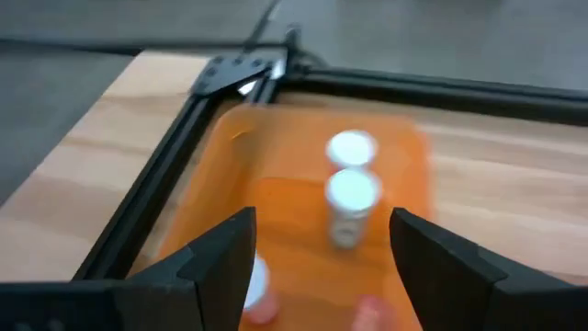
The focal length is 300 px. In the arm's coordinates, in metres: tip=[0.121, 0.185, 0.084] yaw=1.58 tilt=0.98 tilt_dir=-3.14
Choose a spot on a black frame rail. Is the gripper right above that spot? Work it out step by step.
Black frame rail: pixel (240, 68)
Where the gripper would land: (311, 289)
Offset right in the picture: about -0.064 m
Offset up in the picture: about 0.197 m
Picture right, in the arm's axes = (cos(yaw), sin(yaw)) = (cos(1.58), sin(1.58)) = (-0.009, 1.000)
Picture up, in the arm's axes = (-sin(yaw), cos(yaw)) = (-1.000, -0.009)
Move = offset right * picture right + offset up * picture up = -0.064 * (-0.009, 1.000) + 0.197 * (-1.000, -0.009) = (-0.196, -0.066) m
Target = tip + move = (0.121, 0.185) + (-0.196, -0.066) = (-0.075, 0.119) m
Distance to move = sqrt((-0.196)^2 + (-0.066)^2) = 0.207 m
Lined up (within 0.02 m)? 0.207 >= 0.02, so no
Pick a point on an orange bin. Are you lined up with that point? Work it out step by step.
Orange bin: pixel (275, 202)
Where the gripper would land: (311, 289)
Offset right in the picture: about -0.025 m
Offset up in the picture: about 0.063 m
Picture right, in the arm's axes = (cos(yaw), sin(yaw)) = (cos(1.58), sin(1.58)) = (-0.009, 1.000)
Picture up, in the arm's axes = (-sin(yaw), cos(yaw)) = (-1.000, -0.009)
Move = offset right * picture right + offset up * picture up = -0.025 * (-0.009, 1.000) + 0.063 * (-1.000, -0.009) = (-0.063, -0.026) m
Target = tip + move = (0.121, 0.185) + (-0.063, -0.026) = (0.058, 0.159) m
Distance to move = sqrt((-0.063)^2 + (-0.026)^2) = 0.068 m
Lined up (within 0.02 m)? 0.068 >= 0.02, so no
